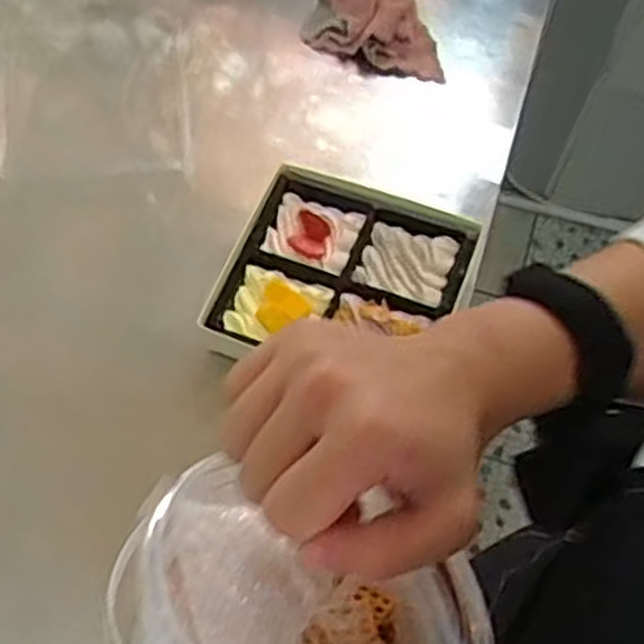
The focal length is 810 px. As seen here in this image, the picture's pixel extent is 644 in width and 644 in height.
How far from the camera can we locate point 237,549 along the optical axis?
0.382 m

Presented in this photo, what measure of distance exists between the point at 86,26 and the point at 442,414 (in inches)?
26.51

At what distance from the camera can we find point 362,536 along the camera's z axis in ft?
0.891

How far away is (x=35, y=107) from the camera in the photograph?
0.766 metres

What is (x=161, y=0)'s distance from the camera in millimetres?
827

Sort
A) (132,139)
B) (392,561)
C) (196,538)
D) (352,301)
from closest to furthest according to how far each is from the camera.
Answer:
(392,561)
(196,538)
(352,301)
(132,139)

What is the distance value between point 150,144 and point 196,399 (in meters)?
0.253

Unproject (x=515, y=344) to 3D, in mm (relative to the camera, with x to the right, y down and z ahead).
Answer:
(74, 10, 327)

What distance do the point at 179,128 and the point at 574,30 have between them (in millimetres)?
887

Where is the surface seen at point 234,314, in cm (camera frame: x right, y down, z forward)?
(-6.9, -0.5, 62.9)

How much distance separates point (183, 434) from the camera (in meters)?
0.621

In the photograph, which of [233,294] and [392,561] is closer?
[392,561]

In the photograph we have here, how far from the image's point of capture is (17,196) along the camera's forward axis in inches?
27.83

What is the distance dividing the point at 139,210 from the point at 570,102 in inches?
42.63

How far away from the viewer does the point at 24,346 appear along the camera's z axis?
0.652 meters

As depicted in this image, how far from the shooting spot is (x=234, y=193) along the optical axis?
728 mm

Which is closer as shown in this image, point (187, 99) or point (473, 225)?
point (473, 225)

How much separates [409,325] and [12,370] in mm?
323

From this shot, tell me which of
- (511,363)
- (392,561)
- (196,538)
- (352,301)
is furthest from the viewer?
(352,301)

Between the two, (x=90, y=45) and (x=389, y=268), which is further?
(x=90, y=45)

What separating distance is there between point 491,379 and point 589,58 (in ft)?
4.271

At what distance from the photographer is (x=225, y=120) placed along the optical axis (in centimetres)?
76.1

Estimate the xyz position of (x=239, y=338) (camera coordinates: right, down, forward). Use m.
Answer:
(-0.063, 0.014, 0.607)
